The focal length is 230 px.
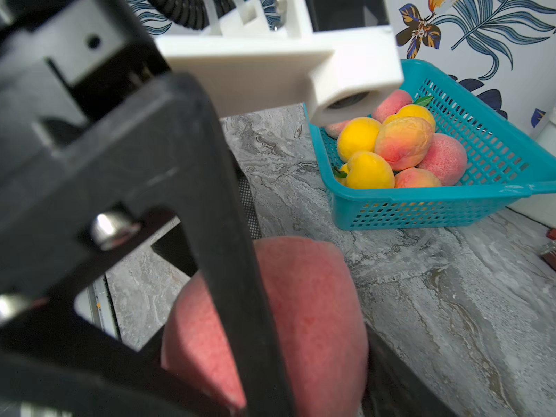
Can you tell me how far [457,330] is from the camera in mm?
263

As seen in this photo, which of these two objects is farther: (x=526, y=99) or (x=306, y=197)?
(x=526, y=99)

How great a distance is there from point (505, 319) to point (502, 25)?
0.485m

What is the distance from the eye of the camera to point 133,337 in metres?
0.253

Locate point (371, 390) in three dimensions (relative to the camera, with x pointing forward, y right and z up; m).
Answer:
(0.083, 0.032, -0.058)

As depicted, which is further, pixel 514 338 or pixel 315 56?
pixel 514 338

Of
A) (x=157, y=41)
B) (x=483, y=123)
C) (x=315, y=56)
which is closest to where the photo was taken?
(x=157, y=41)

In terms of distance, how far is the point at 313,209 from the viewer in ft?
1.216

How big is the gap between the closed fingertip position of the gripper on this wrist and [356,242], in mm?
261

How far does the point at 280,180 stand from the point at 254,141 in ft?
0.414

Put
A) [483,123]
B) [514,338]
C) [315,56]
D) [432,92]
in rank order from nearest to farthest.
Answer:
[315,56]
[514,338]
[483,123]
[432,92]

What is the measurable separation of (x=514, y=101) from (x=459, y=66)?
0.122 metres

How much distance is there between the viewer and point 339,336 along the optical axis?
0.242 ft

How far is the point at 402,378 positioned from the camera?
0.227 ft

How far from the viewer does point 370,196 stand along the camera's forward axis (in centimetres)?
24.2

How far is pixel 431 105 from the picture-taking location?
1.440ft

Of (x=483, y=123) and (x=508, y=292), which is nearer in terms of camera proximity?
(x=508, y=292)

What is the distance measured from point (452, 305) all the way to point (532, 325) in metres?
0.076

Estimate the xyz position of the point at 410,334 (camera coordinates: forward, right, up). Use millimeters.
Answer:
(260, 141, -125)

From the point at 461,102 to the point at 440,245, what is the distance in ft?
0.724

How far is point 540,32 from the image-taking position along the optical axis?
1.358 ft

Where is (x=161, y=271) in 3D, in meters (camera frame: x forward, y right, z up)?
(0.302, -0.155, -0.077)

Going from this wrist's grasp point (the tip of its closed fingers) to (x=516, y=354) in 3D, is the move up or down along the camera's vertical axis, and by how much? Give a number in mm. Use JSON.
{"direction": "down", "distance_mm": 88}

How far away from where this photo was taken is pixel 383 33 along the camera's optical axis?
0.071 meters

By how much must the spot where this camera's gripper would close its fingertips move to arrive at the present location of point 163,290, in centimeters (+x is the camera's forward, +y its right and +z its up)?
(19.0, -13.9, -4.6)

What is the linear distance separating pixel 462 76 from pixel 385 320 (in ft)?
1.777

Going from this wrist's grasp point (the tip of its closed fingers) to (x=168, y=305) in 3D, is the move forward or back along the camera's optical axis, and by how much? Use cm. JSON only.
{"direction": "forward", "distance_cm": 17.9}
